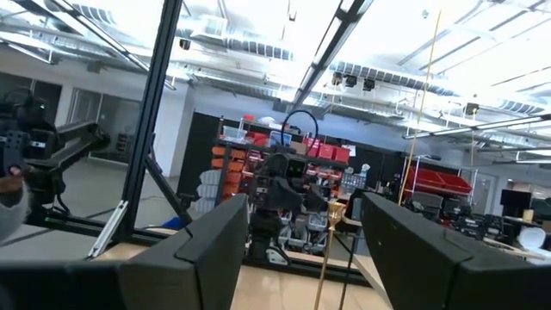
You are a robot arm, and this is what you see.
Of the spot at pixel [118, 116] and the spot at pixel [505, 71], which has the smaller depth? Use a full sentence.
When the spot at pixel [118, 116] and the spot at pixel [505, 71] are compared by distance to the camera, the closer is the spot at pixel [505, 71].

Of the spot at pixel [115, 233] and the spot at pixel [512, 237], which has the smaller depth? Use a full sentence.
When the spot at pixel [115, 233] and the spot at pixel [512, 237] are compared by distance to the camera, the closer is the spot at pixel [115, 233].

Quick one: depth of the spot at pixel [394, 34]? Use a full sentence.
The distance between the lens and the spot at pixel [394, 34] is 3.86 m.

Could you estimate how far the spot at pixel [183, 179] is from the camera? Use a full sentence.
Looking through the camera, the spot at pixel [183, 179] is about 4.02 m away.

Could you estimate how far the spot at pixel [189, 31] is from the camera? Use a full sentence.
Measured from the camera, the spot at pixel [189, 31] is 4.02 m away.

